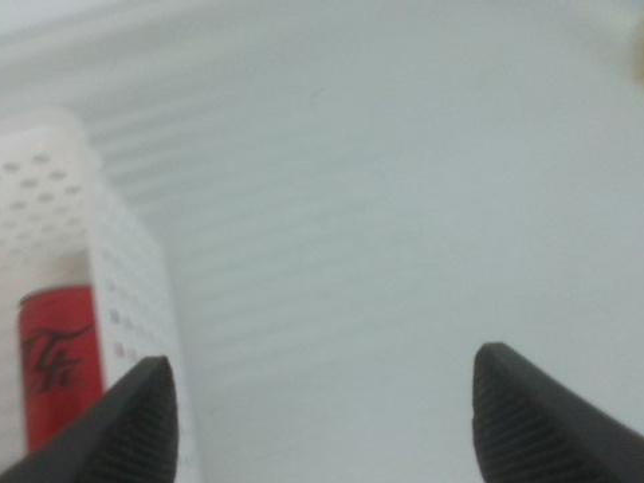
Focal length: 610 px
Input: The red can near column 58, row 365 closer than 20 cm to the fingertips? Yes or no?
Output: No.
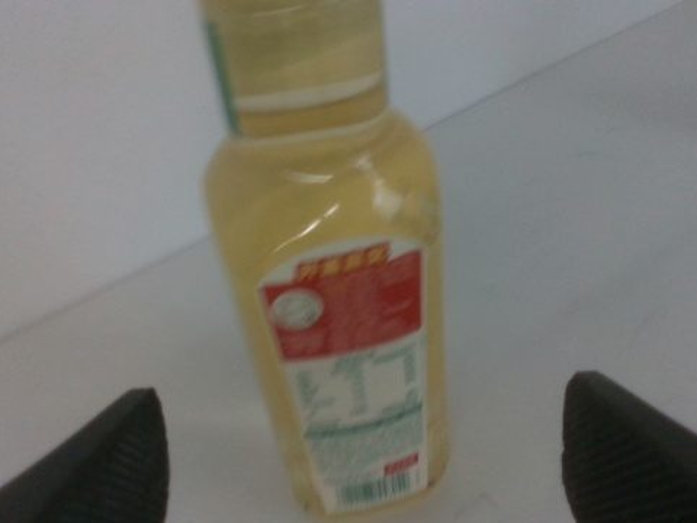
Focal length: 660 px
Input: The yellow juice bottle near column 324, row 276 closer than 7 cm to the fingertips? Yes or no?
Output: Yes.
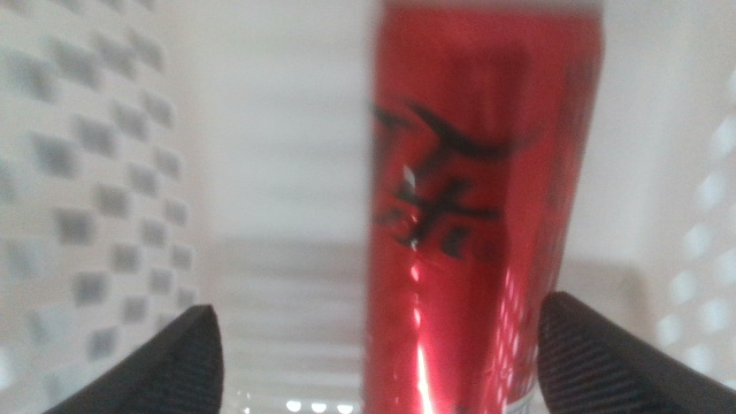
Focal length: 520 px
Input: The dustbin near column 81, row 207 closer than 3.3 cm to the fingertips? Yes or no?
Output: No.
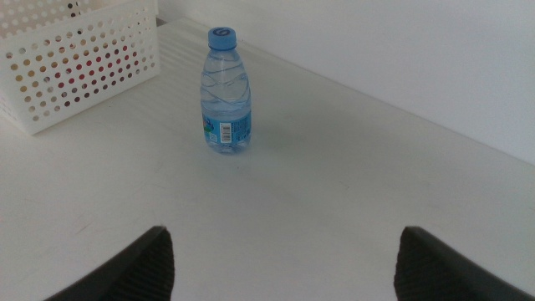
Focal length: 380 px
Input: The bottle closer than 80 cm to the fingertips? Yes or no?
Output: Yes.
